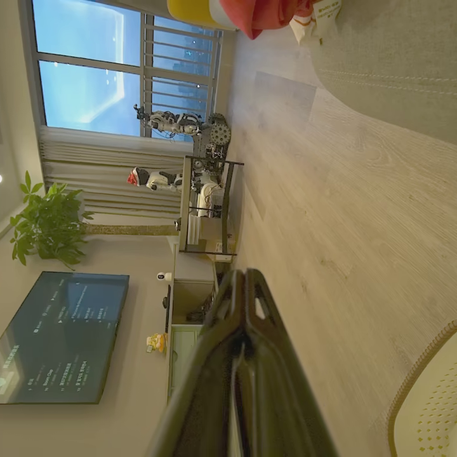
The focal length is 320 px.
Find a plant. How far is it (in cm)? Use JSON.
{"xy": [49, 227], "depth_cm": 316.0}
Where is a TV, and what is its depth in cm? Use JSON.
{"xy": [46, 367], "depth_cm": 202.4}
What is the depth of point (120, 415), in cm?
185.7
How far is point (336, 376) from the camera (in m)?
0.962
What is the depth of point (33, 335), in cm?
221.3
